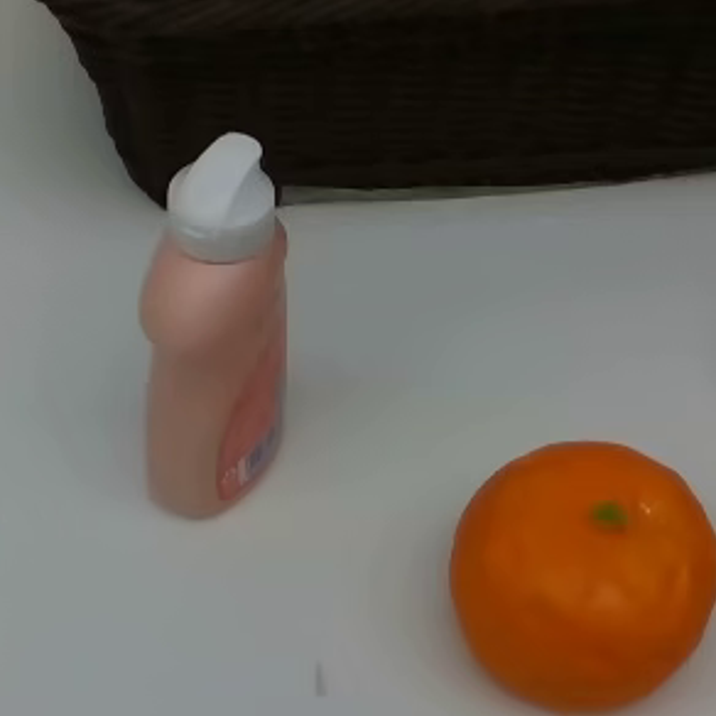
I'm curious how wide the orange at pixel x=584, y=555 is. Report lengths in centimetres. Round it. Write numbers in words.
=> seven centimetres
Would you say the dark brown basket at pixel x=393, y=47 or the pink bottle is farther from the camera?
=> the dark brown basket
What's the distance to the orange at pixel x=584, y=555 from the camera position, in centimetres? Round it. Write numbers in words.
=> thirty-eight centimetres
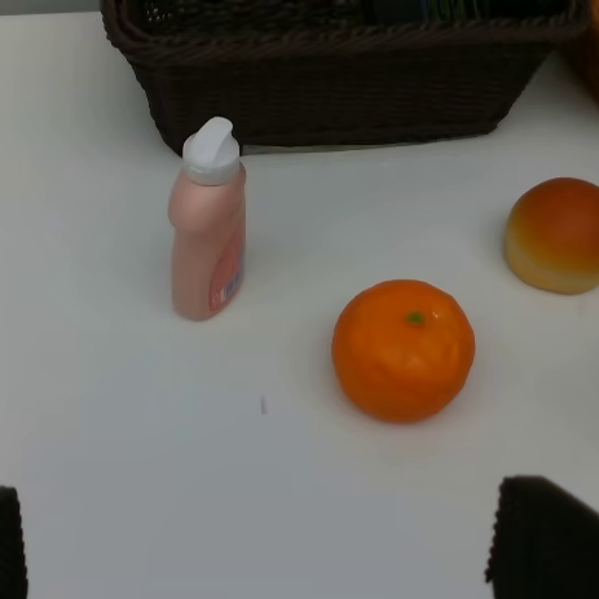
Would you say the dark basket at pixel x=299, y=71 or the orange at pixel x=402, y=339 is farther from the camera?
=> the dark basket
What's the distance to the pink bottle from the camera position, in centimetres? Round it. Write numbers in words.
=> thirty-nine centimetres
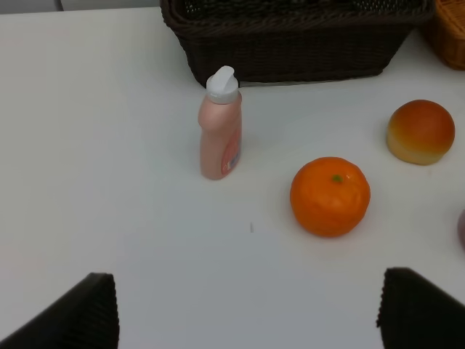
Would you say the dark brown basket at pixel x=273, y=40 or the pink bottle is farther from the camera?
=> the dark brown basket
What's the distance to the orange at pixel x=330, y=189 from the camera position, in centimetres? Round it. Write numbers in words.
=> thirty-nine centimetres
